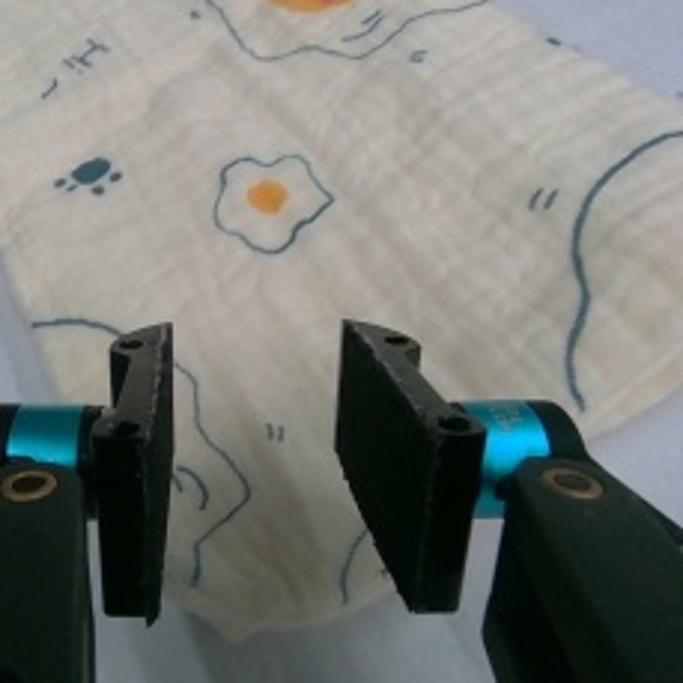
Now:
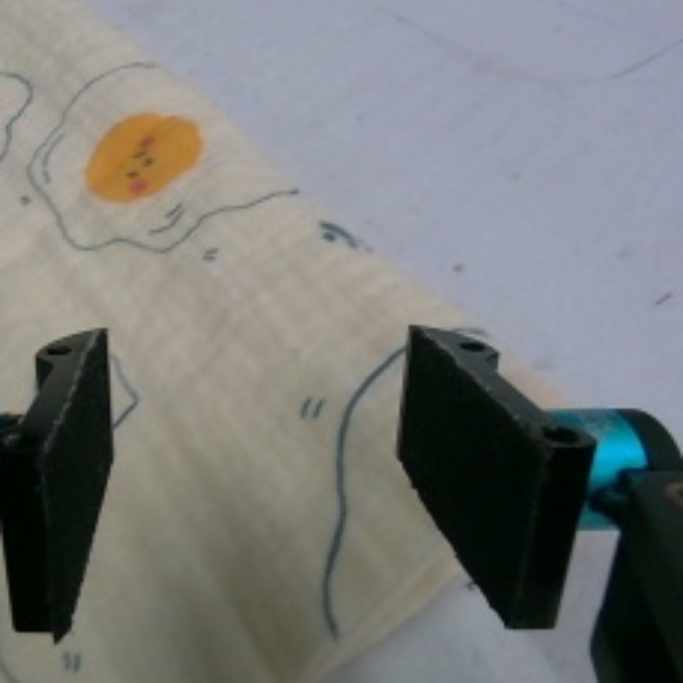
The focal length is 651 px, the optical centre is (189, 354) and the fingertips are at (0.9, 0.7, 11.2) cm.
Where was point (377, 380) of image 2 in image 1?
[621, 171]
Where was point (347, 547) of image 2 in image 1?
[593, 325]
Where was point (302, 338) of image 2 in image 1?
[528, 134]
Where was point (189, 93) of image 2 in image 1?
out of view
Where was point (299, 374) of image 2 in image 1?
[526, 168]
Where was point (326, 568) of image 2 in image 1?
[568, 346]
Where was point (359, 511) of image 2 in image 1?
[606, 292]
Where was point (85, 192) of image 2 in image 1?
[265, 4]
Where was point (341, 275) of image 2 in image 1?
[570, 76]
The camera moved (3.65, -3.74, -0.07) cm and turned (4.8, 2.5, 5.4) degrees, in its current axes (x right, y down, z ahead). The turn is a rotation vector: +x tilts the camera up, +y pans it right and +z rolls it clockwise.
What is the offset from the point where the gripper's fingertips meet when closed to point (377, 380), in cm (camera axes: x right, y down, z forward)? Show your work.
In image 1: (621, 171)
Lens distortion: small
With the camera's turn undone = (621, 171) rotated by (-4.8, -2.5, -5.4) degrees = (557, 196)
Shift in y = 196 - 380 = -184 px
Pixels from centre = 196 - 354 = -158 px
Depth = (focal length * move down - pixels from centre * move ahead) / shift = (651 * (-3.74) - (-158) * (-0.07)) / (-184) = (-2434.74 - 11.06) / (-184) = -2445.8 / (-184) = 13.3 cm
Right of the camera = (x - centre x) * depth / focal length = (377 - 189) * 13.3 / 651 = 3.8 cm
Down from the camera = (y - centre y) * depth / focal length = (380 - 354) * 13.3 / 651 = 0.5 cm
Offset = (right, down, depth) - fingertips = (3.8, 0.5, 13.3) - (0.9, 0.7, 11.2) = (2.9, -0.2, 2.1) cm
Between the fingers? no
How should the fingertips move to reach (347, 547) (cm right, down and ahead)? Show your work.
In image 1: (593, 325)
Lens distortion: small
With the camera's turn undone = (593, 325) rotated by (-4.8, -2.5, -5.4) degrees = (552, 344)
Shift in x = 552 - 347 = 205 px
Pixels from centre = 552 - 189 = 363 px
Depth = (focal length * move right - pixels from centre * move ahead) / shift = (651 * 3.65 - 363 * (-0.07)) / 205 = (2376.15 - (-25.41)) / 205 = 2401.56 / 205 = 11.7 cm
Right of the camera = (x - centre x) * depth / focal length = (347 - 189) * 11.7 / 651 = 2.8 cm
Down from the camera = (y - centre y) * depth / focal length = (547 - 354) * 11.7 / 651 = 3.5 cm
Offset = (right, down, depth) - fingertips = (2.8, 3.5, 11.7) - (0.9, 0.7, 11.2) = (1.9, 2.8, 0.5) cm
Between the fingers? no
